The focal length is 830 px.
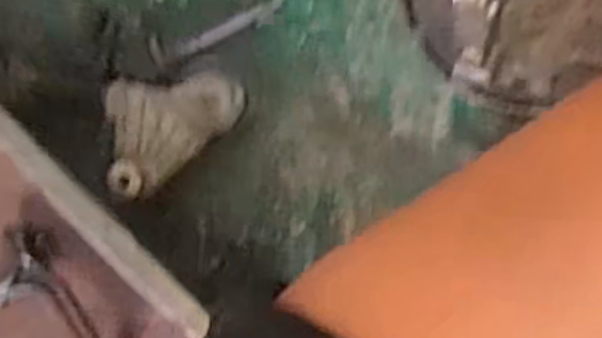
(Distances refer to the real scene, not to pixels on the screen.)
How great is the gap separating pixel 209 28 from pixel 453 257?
631 mm

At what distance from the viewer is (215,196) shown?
762mm

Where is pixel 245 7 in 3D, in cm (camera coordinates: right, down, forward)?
(-4.4, -14.0, 77.5)

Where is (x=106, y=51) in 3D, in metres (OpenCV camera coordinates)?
(-0.163, -0.099, 0.785)

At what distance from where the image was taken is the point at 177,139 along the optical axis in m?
0.741

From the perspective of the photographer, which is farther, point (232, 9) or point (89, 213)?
point (232, 9)

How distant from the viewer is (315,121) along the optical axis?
2.529 ft

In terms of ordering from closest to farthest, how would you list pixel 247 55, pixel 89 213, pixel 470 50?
pixel 470 50 → pixel 89 213 → pixel 247 55

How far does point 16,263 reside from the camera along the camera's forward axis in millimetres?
789

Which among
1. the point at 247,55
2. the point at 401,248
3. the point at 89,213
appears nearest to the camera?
the point at 401,248

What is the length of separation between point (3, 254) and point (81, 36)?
0.206m

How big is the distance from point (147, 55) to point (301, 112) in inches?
5.45

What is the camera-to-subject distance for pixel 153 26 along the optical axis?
2.572 feet

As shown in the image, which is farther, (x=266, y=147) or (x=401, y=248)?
(x=266, y=147)

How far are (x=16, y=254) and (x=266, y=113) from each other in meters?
0.252

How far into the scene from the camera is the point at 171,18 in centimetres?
78.4

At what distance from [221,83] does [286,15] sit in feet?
0.277

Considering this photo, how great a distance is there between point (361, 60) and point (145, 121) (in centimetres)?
19.2

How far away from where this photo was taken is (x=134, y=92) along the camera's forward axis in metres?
0.758

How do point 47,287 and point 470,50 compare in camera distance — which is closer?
point 470,50

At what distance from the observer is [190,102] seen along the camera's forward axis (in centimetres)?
75.0

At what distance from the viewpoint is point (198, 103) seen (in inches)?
29.53

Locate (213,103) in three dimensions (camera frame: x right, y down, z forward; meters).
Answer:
(-0.071, -0.054, 0.750)
